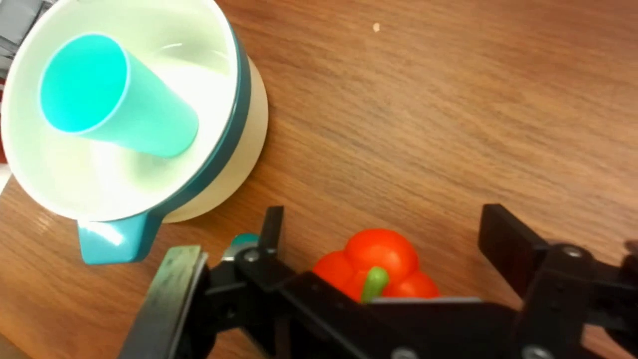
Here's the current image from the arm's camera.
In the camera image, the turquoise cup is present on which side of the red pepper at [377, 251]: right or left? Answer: left
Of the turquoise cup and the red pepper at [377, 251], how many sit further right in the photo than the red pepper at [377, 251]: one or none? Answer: none
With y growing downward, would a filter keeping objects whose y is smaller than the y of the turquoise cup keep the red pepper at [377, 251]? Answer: no
